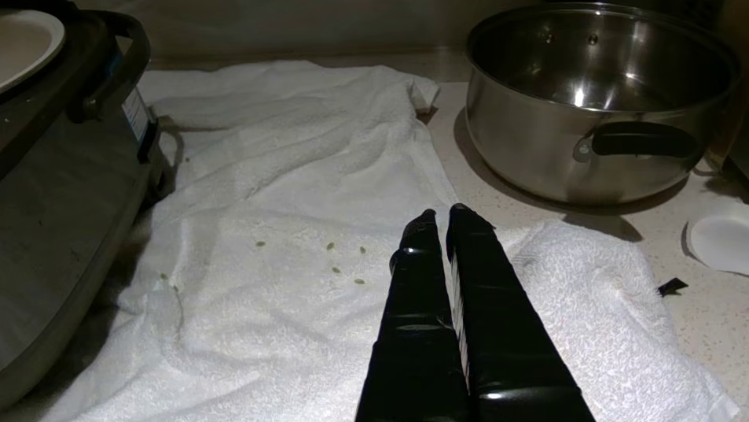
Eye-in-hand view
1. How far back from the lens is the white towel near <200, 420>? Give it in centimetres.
Somewhere near 32.0 cm.
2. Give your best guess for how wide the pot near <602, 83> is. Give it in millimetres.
Looks like 222 mm.
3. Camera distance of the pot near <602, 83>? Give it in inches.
22.9 in, roughly.
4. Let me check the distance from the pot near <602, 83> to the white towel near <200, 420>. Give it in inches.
Somewhere around 20.9 in.
